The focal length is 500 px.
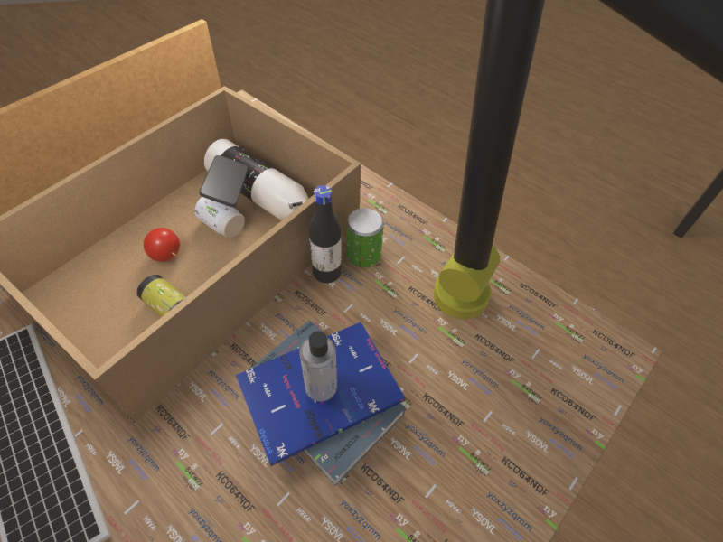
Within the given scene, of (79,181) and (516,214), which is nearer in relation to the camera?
(79,181)

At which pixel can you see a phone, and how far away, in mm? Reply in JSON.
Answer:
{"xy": [224, 181], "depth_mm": 1023}

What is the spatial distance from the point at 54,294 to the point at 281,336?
0.465 m

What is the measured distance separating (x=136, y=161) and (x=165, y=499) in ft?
2.173

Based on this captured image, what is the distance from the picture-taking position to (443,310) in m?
0.986

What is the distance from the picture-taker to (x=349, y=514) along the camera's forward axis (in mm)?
771

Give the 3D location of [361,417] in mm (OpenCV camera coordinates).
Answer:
(-1, 238, 813)

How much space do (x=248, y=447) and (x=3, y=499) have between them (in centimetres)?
36.6

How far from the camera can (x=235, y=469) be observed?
2.647 ft

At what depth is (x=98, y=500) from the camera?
2.521 ft

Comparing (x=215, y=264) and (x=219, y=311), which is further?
(x=215, y=264)

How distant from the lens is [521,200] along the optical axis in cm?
246.4

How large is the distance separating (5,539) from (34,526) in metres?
0.039

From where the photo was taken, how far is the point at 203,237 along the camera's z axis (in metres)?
1.090

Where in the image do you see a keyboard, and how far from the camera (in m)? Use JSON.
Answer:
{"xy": [41, 454], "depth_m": 0.797}

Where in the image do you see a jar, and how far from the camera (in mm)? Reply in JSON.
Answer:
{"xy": [220, 217], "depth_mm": 1045}

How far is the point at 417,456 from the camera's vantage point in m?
0.825

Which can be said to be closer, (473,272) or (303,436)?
(303,436)

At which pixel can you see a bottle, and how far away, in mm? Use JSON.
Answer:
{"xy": [325, 238], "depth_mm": 917}

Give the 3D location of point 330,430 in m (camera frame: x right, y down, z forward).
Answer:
(-0.050, 0.254, 0.799)

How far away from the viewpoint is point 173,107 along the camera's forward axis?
1426mm
